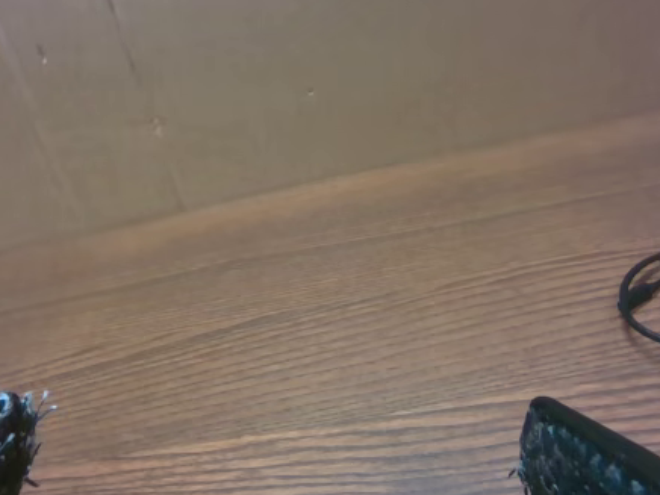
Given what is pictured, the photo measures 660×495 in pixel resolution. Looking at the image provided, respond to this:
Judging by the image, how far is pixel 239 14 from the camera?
529mm

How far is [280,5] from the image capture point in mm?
528

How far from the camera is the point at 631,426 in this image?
0.28 metres

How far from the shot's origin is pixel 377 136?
2.001 feet

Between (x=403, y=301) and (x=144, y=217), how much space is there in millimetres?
401

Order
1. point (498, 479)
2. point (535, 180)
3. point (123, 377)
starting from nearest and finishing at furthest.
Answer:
1. point (498, 479)
2. point (123, 377)
3. point (535, 180)

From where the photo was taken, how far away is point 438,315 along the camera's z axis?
376 mm

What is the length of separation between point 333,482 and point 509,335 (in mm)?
156

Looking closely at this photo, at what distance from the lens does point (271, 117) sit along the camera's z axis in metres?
0.59

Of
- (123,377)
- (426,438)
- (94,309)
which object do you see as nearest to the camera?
(426,438)

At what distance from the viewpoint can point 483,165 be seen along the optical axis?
1.884 ft

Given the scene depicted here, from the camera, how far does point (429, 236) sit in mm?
468

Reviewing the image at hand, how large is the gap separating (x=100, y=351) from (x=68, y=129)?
313mm

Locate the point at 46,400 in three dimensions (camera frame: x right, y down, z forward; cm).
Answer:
(-22.5, 12.2, 37.1)

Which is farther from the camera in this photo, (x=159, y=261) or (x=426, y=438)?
(x=159, y=261)

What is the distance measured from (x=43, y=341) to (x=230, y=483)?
270 millimetres

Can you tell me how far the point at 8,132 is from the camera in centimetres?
57.1

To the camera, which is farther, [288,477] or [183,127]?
[183,127]

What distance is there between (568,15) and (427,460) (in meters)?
0.51

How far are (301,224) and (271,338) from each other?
0.588 ft

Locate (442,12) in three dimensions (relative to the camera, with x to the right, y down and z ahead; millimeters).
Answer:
(123, -257, 545)

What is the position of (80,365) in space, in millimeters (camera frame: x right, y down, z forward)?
(-212, 101, 400)

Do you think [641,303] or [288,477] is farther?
[641,303]
